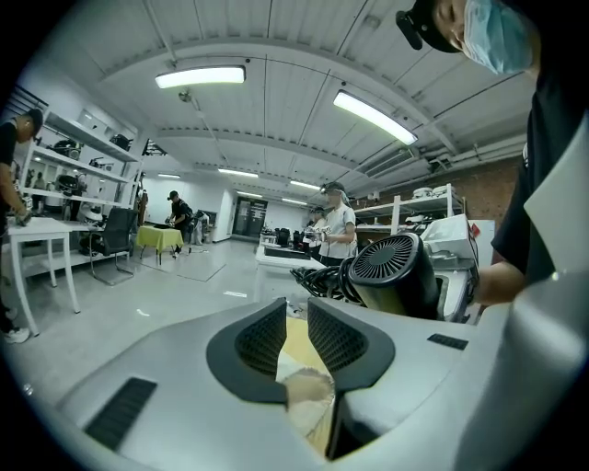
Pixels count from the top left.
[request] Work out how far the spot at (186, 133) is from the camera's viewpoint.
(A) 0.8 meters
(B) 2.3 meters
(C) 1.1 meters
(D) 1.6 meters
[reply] B
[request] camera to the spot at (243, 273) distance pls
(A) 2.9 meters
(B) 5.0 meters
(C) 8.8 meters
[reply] A
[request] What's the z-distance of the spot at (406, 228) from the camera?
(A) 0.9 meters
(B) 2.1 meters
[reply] B
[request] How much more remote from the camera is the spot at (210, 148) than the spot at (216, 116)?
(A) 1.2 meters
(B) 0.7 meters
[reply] A
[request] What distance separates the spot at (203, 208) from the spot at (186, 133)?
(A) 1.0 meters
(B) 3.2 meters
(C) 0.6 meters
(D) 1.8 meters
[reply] B
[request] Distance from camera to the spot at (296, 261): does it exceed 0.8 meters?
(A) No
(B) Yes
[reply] B
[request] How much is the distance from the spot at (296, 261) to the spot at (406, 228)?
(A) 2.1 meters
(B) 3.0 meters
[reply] A
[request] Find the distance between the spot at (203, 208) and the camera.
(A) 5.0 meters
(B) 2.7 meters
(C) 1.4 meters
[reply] A
